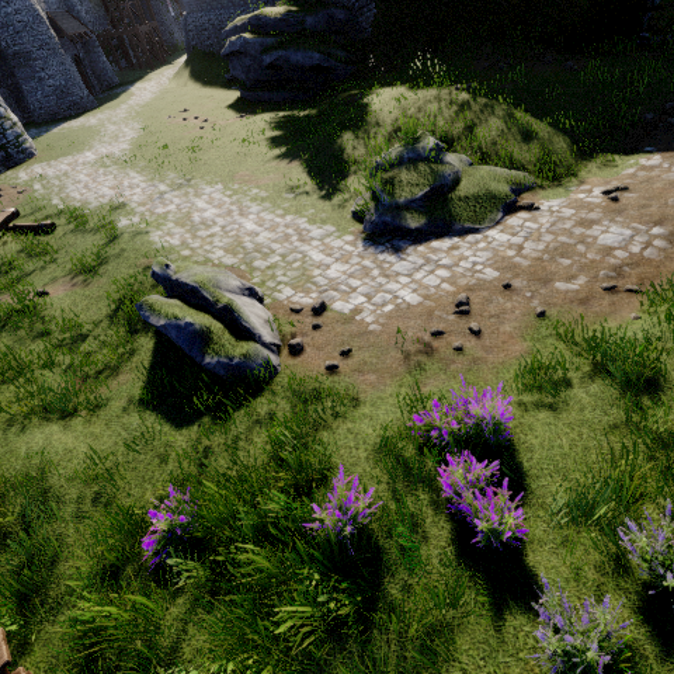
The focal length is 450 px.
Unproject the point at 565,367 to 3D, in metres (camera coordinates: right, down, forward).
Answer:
(2.98, 0.39, 5.68)

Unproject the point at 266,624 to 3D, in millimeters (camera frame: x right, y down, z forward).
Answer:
(-580, 2395, 3742)

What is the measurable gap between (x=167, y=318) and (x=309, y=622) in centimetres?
471

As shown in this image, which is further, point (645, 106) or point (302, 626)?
point (645, 106)

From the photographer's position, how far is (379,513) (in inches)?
182

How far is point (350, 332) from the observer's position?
7.58m

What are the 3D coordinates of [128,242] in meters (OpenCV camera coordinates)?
(-5.30, -2.43, 11.88)

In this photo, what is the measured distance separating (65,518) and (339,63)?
23.4m

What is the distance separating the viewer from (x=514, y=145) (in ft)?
38.7

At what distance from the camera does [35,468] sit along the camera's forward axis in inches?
236

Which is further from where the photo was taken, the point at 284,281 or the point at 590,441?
the point at 284,281

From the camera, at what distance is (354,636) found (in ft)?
12.4

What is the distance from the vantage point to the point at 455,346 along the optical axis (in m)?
6.80

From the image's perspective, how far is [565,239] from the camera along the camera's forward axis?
8.64m

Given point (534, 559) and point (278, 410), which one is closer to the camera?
point (534, 559)

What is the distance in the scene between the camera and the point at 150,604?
434 centimetres

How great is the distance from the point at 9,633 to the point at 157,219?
10.7m

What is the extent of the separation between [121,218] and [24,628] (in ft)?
38.3

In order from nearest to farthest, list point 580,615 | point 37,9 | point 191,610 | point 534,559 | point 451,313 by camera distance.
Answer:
point 580,615 < point 534,559 < point 191,610 < point 451,313 < point 37,9

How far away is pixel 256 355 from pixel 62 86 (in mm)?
32370

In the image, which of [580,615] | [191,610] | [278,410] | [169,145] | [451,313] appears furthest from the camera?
[169,145]

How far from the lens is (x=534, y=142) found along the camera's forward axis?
12.1 meters

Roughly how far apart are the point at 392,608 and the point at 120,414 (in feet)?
16.2
